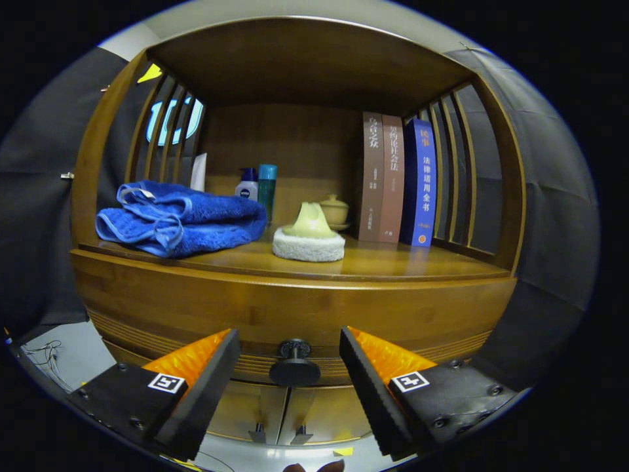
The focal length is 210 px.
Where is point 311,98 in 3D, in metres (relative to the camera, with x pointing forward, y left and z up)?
(0.435, -0.005, 0.399)

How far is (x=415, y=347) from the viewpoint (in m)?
0.17

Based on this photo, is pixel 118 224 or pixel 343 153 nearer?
pixel 118 224

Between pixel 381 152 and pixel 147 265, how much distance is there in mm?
386

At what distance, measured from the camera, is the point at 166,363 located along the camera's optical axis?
7.2 centimetres

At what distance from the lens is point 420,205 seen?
1.123 feet

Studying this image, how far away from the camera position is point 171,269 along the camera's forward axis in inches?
5.70

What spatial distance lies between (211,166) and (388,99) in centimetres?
48.3

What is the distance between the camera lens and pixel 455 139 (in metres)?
0.31

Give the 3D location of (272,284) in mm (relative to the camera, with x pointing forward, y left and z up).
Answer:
(147, 29, -40)

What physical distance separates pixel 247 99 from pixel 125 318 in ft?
1.93

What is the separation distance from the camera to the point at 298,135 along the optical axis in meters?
0.48

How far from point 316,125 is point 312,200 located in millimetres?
231

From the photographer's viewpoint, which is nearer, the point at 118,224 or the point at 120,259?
the point at 120,259

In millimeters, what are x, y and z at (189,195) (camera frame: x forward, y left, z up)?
(191, 128, 49)

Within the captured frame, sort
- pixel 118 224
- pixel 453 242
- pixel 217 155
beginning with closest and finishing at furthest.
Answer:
1. pixel 118 224
2. pixel 453 242
3. pixel 217 155

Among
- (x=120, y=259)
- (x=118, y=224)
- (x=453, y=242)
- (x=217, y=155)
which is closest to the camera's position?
(x=120, y=259)

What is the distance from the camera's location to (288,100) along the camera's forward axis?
0.45 meters

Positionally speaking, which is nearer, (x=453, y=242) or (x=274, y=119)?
(x=453, y=242)

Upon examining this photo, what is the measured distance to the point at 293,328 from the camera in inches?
5.93

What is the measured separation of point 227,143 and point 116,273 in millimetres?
460

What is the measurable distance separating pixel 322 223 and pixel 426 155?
0.28 m

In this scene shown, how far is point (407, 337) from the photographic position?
0.533 feet
